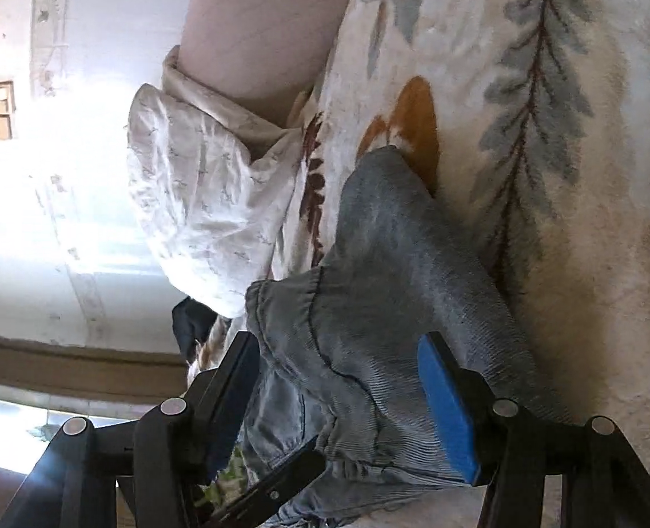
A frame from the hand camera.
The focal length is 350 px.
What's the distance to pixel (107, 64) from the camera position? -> The camera is 0.555 m from pixel (107, 64).
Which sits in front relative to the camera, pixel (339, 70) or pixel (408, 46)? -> That's pixel (408, 46).
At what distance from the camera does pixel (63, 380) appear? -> I'd say 1.093 m.
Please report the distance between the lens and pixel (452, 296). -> I'd say 0.133 m.
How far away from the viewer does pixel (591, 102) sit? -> Somewhere near 0.091 m.
